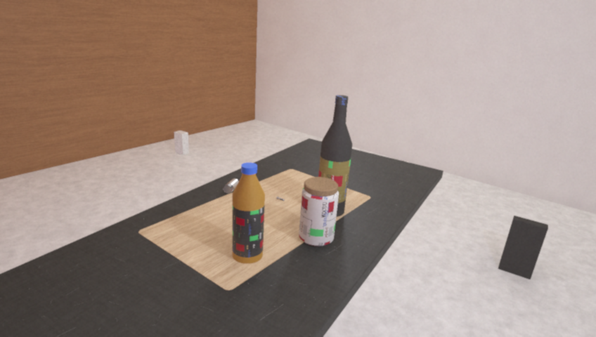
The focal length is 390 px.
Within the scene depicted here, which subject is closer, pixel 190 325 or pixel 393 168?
pixel 190 325

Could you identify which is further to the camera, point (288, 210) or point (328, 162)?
point (288, 210)

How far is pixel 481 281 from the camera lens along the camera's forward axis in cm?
231.8

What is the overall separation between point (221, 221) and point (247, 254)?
0.183 meters

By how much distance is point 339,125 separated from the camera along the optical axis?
0.913 meters

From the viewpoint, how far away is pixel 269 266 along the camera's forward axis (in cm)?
77.4

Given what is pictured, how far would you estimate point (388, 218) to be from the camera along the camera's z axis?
39.10 inches

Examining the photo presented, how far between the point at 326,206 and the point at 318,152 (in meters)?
0.644

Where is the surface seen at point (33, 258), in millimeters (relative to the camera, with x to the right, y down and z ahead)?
(-1543, 523, 2251)

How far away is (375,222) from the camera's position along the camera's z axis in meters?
0.972

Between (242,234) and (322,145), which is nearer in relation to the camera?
(242,234)

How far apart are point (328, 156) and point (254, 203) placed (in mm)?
269

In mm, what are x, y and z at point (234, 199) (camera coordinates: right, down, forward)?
(-121, 60, 737)

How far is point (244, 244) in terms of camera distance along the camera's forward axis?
76.0cm

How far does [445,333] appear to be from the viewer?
190.4 cm

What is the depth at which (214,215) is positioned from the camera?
948 mm

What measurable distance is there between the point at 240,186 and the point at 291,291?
0.216 m
